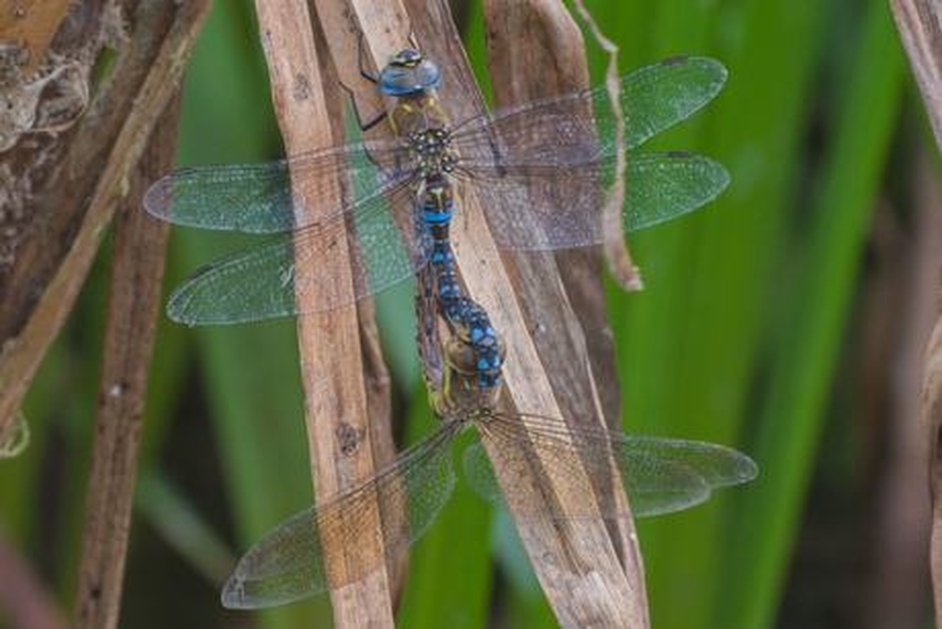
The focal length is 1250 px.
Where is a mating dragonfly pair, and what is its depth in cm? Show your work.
Position in the image: (412, 238)
Endpoints: (252, 607), (674, 58)
Size in the image = √((674 − 252)² + (607 − 58)²) = 692 px
Physical size ≈ 10.0 cm
Depth = focal length × physical size / size in the image = 1250 × 10.0 / 692 = 18.1 cm
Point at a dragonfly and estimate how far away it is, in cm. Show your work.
Position in the image: (422, 185)
Endpoints: (173, 296), (717, 91)
Size in the image = √((717 − 173)² + (296 − 91)²) = 581 px
Physical size ≈ 8.5 cm
Depth = focal length × physical size / size in the image = 1250 × 8.5 / 581 = 18.3 cm
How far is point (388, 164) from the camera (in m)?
0.186
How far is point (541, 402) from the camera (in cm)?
16.2
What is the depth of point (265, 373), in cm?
23.1
